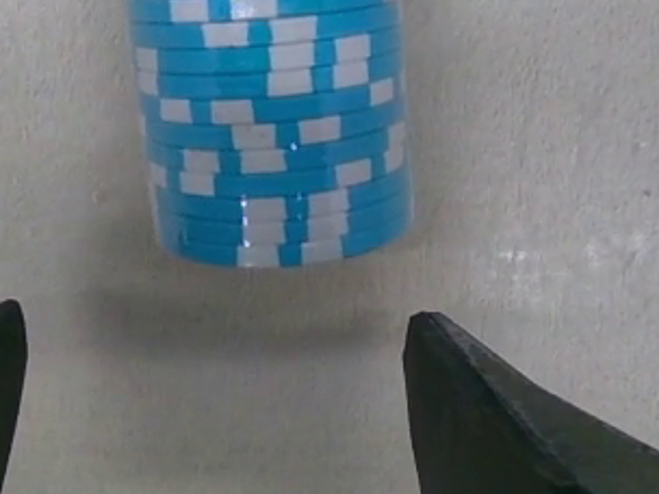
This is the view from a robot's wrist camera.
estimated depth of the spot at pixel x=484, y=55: 0.158 m.
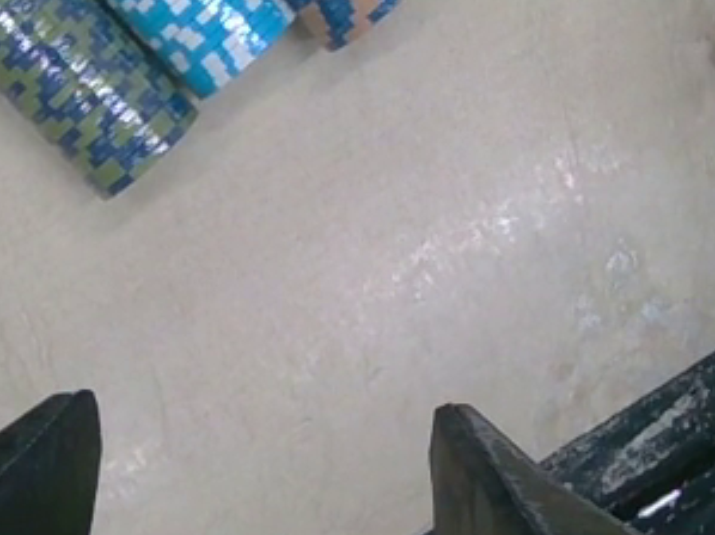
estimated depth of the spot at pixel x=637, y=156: 0.380 m.
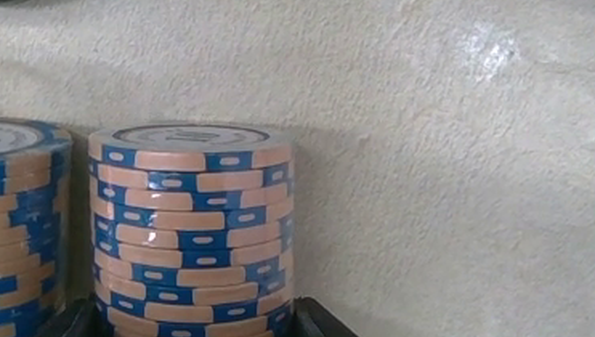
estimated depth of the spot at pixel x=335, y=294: 0.164 m.
